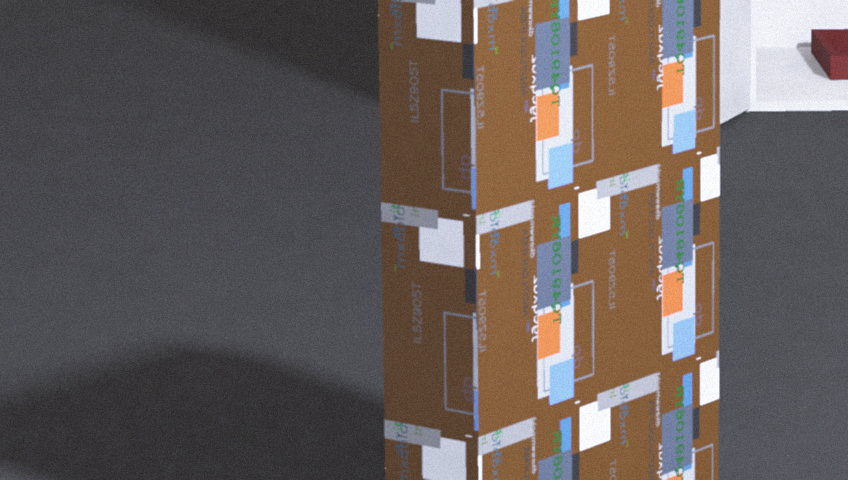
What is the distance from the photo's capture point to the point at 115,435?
2.02 m

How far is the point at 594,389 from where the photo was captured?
1.75 meters

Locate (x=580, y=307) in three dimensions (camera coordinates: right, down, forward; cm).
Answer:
(7.2, 3.1, 173.6)

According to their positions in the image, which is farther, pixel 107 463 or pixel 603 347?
pixel 107 463

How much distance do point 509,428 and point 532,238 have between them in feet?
0.28

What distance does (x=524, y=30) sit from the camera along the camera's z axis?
1675 millimetres

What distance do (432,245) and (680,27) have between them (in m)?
0.18

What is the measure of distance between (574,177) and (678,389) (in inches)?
5.72

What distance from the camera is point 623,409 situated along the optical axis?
1.77 meters

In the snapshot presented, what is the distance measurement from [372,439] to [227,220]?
0.58 metres

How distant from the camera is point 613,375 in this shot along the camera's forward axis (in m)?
1.76

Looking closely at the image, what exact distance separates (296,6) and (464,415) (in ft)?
6.02

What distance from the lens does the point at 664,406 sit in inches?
70.97

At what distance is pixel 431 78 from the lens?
1.67 meters

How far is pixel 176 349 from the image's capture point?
2205 mm

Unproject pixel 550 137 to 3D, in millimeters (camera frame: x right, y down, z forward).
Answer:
(57, -46, 1701)

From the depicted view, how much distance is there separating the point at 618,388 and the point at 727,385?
1.137 ft

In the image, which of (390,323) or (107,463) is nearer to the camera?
(390,323)

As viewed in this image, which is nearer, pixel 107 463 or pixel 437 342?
pixel 437 342

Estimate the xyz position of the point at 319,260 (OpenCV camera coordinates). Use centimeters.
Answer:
(-6.7, 1.3, 243.4)

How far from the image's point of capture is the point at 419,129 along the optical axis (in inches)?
65.91
